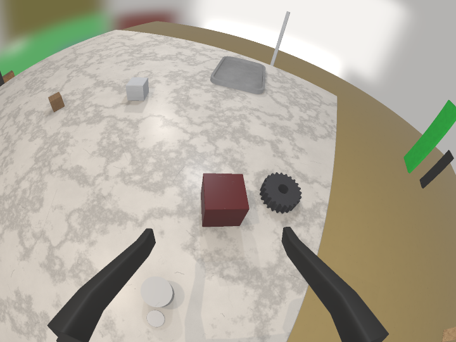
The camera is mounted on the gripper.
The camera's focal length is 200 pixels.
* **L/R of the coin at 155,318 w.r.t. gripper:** left
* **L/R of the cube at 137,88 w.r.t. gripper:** left
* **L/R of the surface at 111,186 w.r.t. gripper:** left
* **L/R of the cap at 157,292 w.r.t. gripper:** left
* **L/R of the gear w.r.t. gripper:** right
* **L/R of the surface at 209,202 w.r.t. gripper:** left
